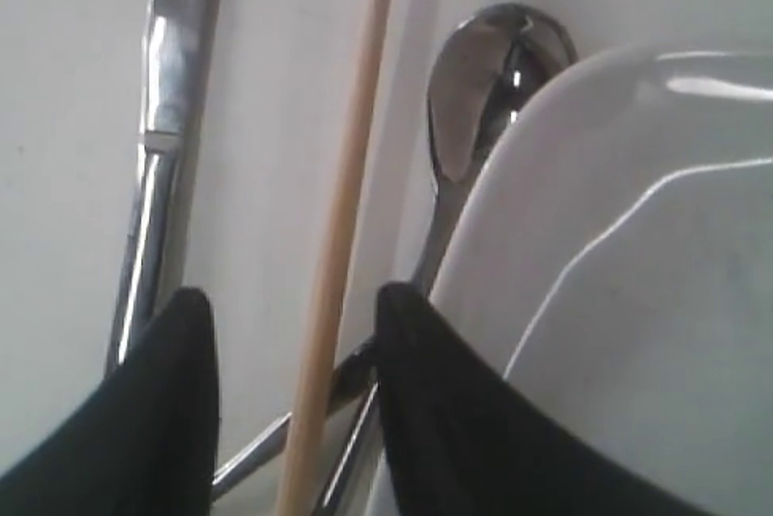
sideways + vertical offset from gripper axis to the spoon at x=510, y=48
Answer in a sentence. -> That's 5 centimeters to the right and 4 centimeters up.
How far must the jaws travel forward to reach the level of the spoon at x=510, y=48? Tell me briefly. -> 7 centimeters more.
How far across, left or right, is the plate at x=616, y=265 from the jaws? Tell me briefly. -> 7 centimeters to the right, more or less.
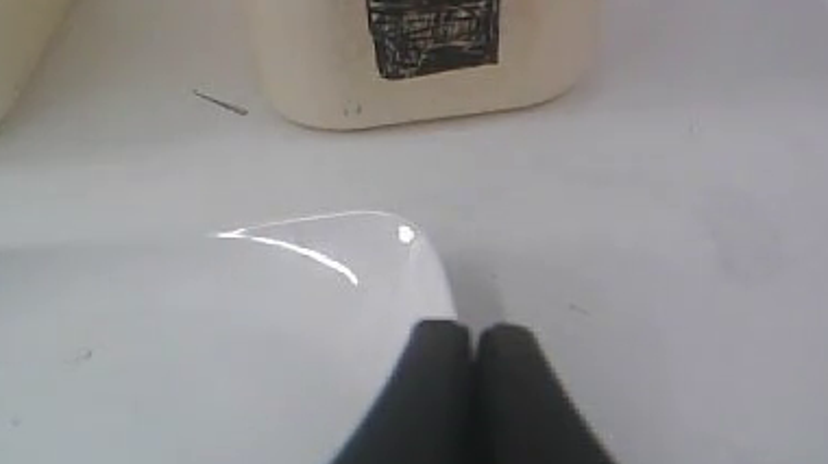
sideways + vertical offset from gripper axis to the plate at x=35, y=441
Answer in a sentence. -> That's 13 centimeters to the left and 14 centimeters down.
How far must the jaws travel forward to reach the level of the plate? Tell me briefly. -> 17 centimeters more.
